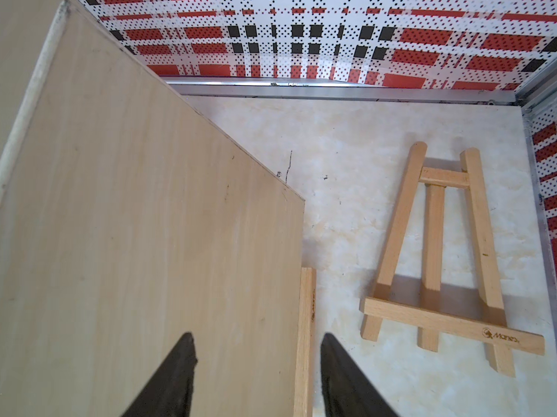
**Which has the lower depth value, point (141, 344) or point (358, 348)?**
Point (141, 344) is closer to the camera.

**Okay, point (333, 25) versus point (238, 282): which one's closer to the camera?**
Point (238, 282) is closer to the camera.

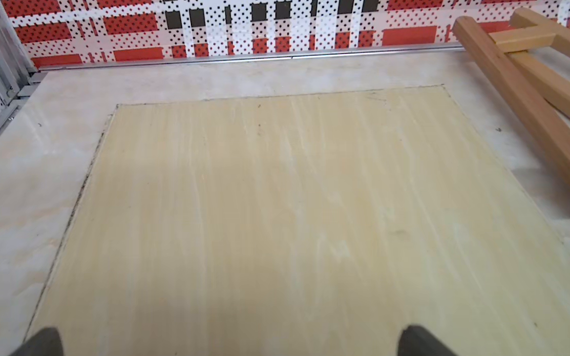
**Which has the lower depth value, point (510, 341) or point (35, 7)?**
Point (510, 341) is closer to the camera.

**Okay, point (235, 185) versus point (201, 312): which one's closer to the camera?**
Point (201, 312) is closer to the camera.

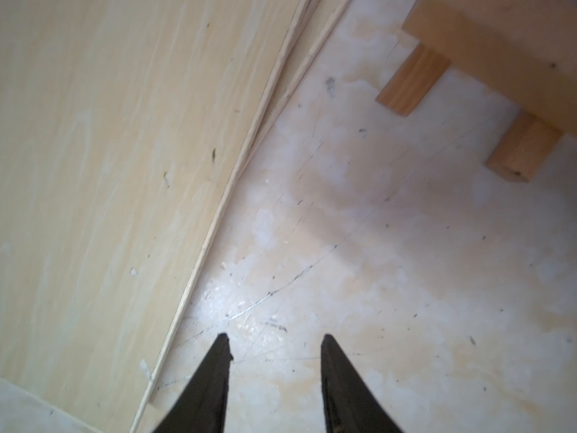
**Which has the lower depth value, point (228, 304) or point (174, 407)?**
Point (174, 407) is closer to the camera.

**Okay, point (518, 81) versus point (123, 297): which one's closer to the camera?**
Point (518, 81) is closer to the camera.

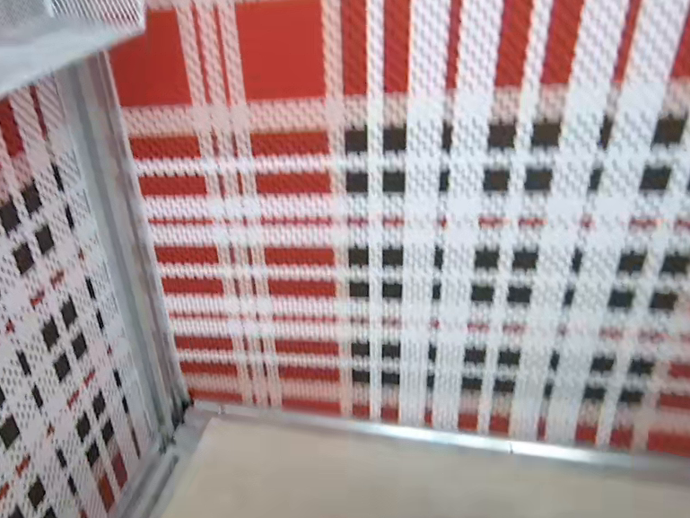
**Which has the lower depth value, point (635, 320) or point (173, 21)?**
Point (173, 21) is closer to the camera.

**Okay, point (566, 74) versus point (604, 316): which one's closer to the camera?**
Point (566, 74) is closer to the camera.

